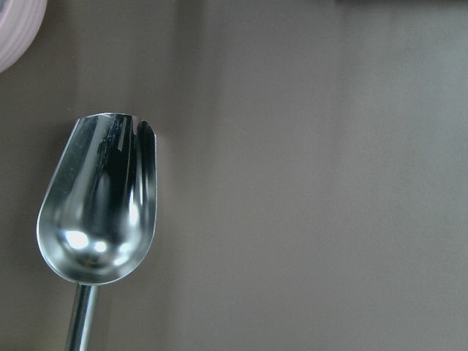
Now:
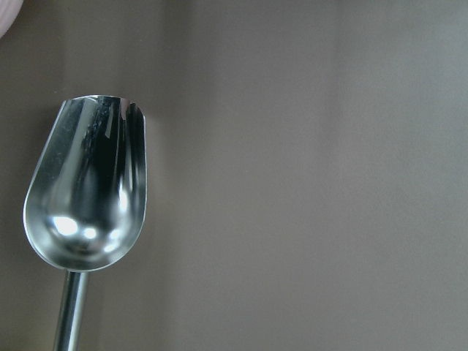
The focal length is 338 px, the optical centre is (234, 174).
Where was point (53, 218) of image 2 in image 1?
[65, 232]
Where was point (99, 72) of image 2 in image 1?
[111, 90]
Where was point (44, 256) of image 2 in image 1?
[56, 269]
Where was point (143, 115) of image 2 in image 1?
[154, 133]
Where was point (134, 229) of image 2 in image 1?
[144, 243]
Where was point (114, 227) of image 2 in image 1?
[124, 241]
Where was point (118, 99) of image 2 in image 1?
[129, 116]
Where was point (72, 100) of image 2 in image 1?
[86, 118]
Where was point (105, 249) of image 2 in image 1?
[115, 262]
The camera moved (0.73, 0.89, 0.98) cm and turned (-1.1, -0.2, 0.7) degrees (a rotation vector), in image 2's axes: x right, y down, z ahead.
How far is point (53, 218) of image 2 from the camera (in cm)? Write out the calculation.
Same point in image 1: (65, 232)
Lens distortion: small
Corrected for the turn = (65, 232) rotated by (1.1, 0.2, -0.7) degrees = (68, 227)
Parallax in x = 68 − 53 = 15 px
Pixels from centre = 68 − 234 = -166 px
Depth = (focal length × move right − pixels from centre × move ahead) / parallax = (338 × 0.73 − (-166) × 0.98) / 15 = (246.74 − (-162.68)) / 15 = 409.42 / 15 = 27.3 cm
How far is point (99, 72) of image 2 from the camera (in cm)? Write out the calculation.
Same point in image 1: (111, 90)
Lens distortion: small
Corrected for the turn = (111, 90) rotated by (1.1, 0.2, -0.7) degrees = (111, 85)
Parallax in y = 85 − 72 = 13 px
Pixels from centre = 85 − 174 = -89 px
Depth = (focal length × move down − pixels from centre × move ahead) / parallax = (338 × 0.89 − (-89) × 0.98) / 13 = (300.82 − (-87.22)) / 13 = 388.04 / 13 = 29.8 cm
